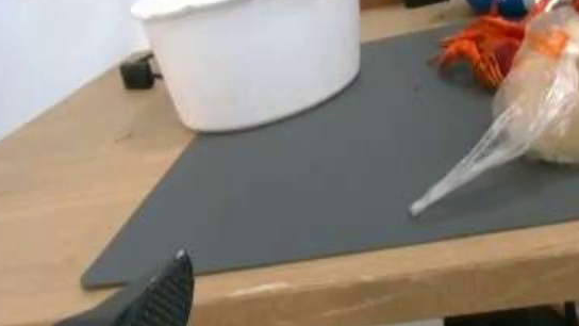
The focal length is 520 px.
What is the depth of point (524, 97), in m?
0.277
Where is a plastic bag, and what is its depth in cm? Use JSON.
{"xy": [572, 104], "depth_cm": 26.9}
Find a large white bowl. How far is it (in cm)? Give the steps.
Location: (255, 41)
Opposite edges: (161, 72), (359, 11)
Apparent size = √((359 - 161)² + (72 - 11)²) = 207 px
Physical size ≈ 18.6 cm
Distance = focal length · physical size / apparent size = 520 · 18.6 / 207 = 46.7 cm
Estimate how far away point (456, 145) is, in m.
0.350
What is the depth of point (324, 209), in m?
0.319
